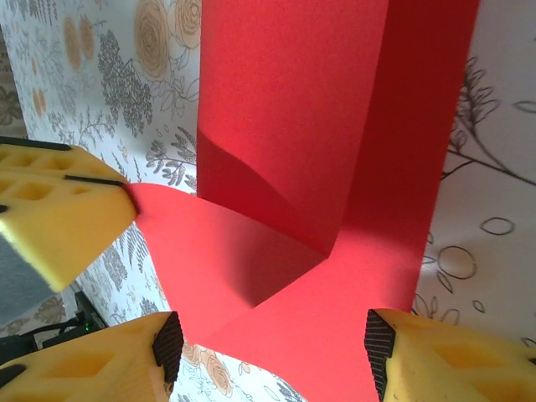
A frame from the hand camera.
Question: Where is the red paper at column 319, row 129 left-right relative to the gripper fingers, and how far in inches? Number only. Use signs: + is right.
Answer: 0.6

Question: How far ahead, along the approach direction, is the red paper at column 319, row 129 from the gripper fingers in inches? Number only.
Answer: 1.3

Question: wrist camera vertical offset from the tool axis to the red paper at column 319, row 129
I need it in inches. Number only. Count up as positive.
Answer: 1.9

